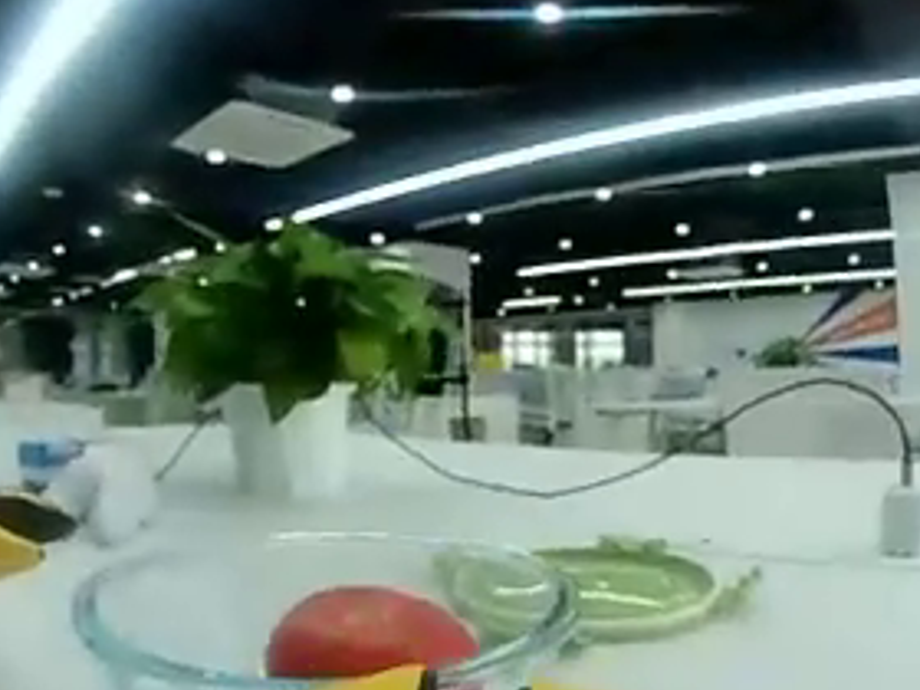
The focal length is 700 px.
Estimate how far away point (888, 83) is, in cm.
358.3
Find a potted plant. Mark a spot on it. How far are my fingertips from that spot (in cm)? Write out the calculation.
Where the fingertips would meet: pixel (573, 637), depth ≈ 12.8 cm
Potted plant: pixel (294, 320), depth ≈ 70.2 cm
Ahead = object depth - fingertip depth = 70.2 - 12.8 = 57.4 cm
Right of the fingertips ≈ -24.4 cm
Down from the fingertips ≈ -9.0 cm
Total distance = √(ahead² + right² + down²) = √(57.4² + (-24.4)² + (-9.0)²) = 63.0 cm
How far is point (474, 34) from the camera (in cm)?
353.8
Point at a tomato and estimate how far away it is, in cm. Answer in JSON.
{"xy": [353, 632], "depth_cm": 20.0}
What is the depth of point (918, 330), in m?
4.474
